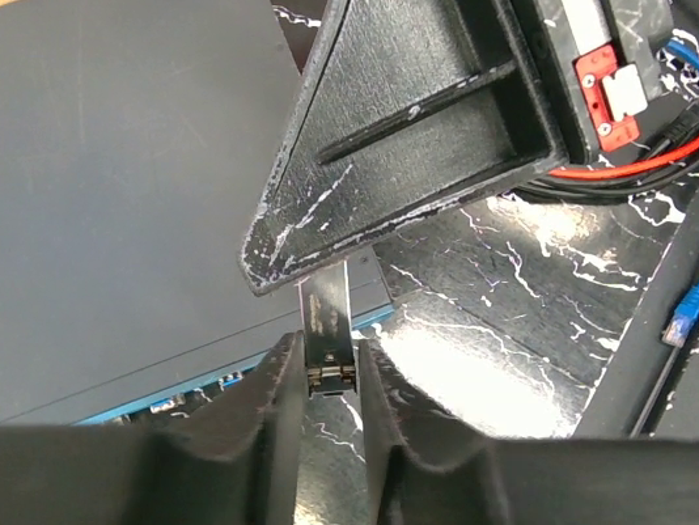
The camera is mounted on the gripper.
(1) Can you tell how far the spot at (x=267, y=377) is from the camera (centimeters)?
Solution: 10.4 centimeters
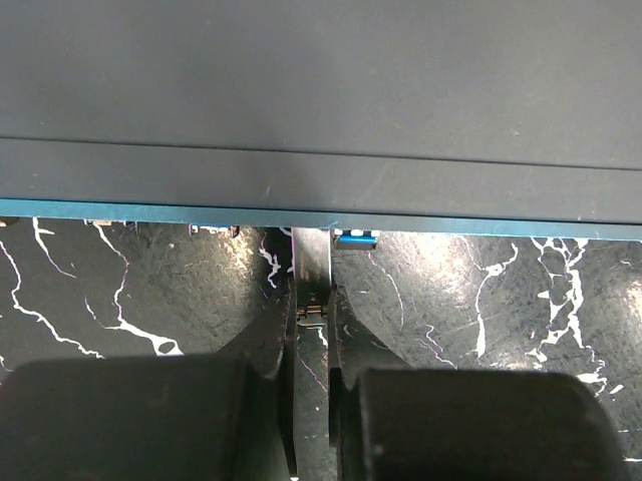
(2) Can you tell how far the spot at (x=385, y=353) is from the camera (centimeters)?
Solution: 8.5 centimeters
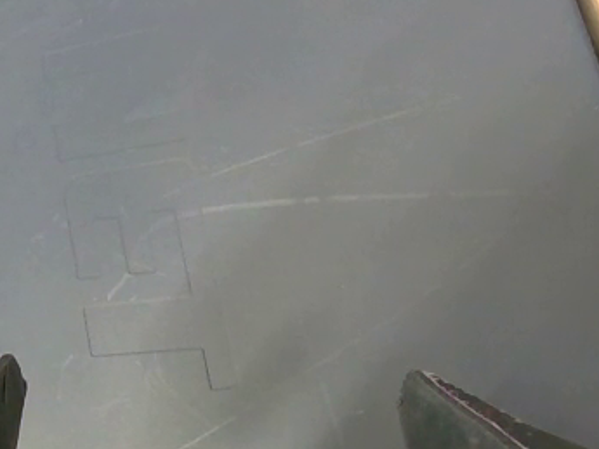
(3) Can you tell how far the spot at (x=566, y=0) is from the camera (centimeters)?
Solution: 20.5 centimeters
